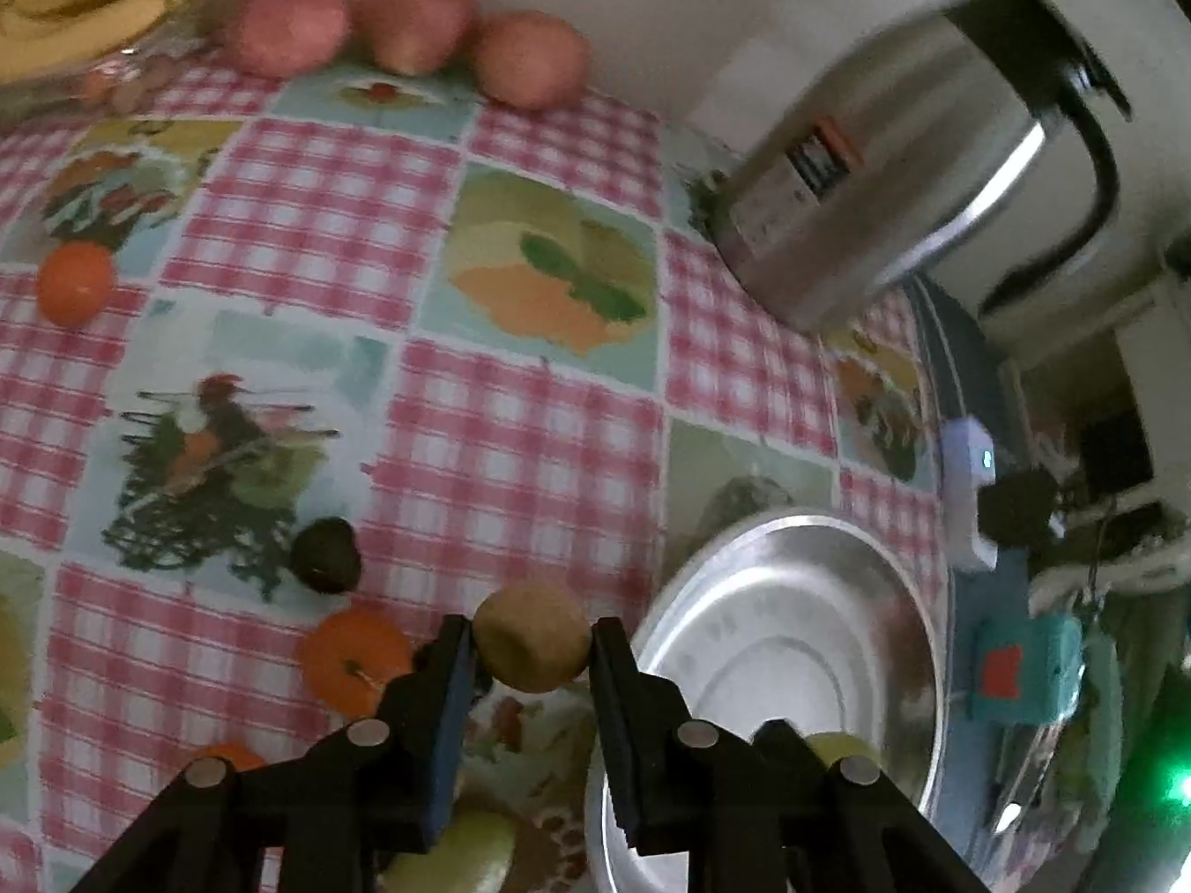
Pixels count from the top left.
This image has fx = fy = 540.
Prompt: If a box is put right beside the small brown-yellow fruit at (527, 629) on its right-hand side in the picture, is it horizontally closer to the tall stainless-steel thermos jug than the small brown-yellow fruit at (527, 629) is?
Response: yes

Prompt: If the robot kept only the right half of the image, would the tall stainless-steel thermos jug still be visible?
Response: yes

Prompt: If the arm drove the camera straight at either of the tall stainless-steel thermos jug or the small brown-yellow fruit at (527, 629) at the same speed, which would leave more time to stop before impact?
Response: the tall stainless-steel thermos jug

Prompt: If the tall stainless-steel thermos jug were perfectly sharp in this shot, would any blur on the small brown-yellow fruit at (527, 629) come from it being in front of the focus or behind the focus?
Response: in front of the focus

